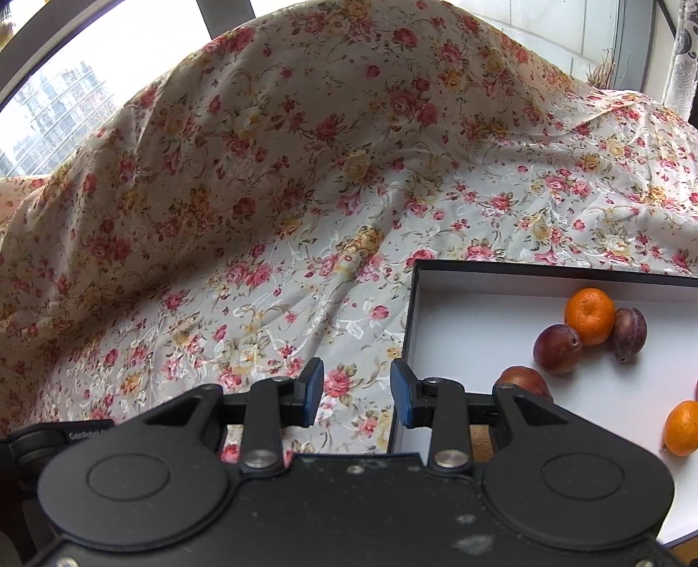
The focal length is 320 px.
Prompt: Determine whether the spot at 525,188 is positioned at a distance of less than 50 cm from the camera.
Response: yes

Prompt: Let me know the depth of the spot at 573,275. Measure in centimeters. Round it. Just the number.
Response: 20

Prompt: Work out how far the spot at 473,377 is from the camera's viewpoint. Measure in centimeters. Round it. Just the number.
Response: 21

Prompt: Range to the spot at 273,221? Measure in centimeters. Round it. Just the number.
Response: 33

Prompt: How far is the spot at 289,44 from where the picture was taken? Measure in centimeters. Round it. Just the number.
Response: 24

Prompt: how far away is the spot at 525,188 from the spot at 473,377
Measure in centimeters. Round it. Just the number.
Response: 22

